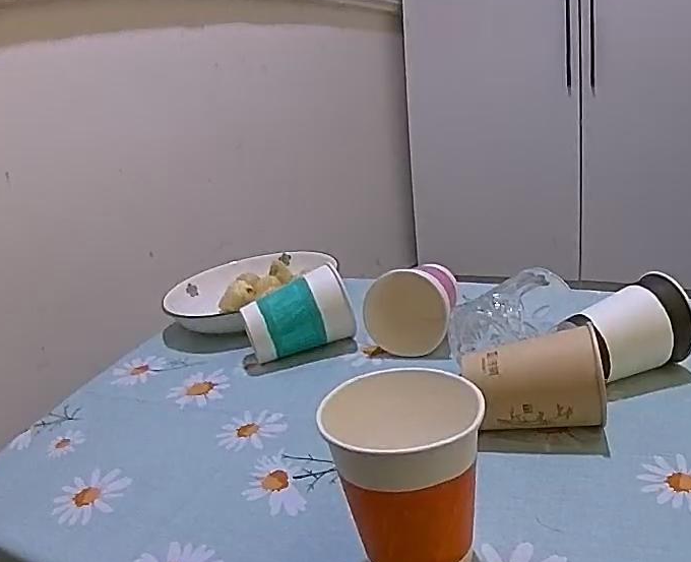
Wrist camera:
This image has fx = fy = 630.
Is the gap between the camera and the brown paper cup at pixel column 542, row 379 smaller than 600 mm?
yes
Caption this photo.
Paper cups and a clear item lie scattered near a bowl on a flowery tablecloth.
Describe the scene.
Several paper cups with different coloured bands sit on a table with a blue daisy-print cloth, most of them tipped over. A white oval bowl with some yellowish pieces in it is at the back, near a clear, shiny item. Behind the table are a plain wall and a pale cabinet with dark handles.
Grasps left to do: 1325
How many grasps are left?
There are 1325 grasps left to do.
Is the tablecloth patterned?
Yes, it has a pattern on it.
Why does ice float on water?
Ice floats because it is less dense than liquid water.
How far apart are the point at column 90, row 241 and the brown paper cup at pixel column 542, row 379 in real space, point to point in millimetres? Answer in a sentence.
I get 774 mm.
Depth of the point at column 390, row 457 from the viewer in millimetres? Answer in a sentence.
Its depth is about 239 mm.
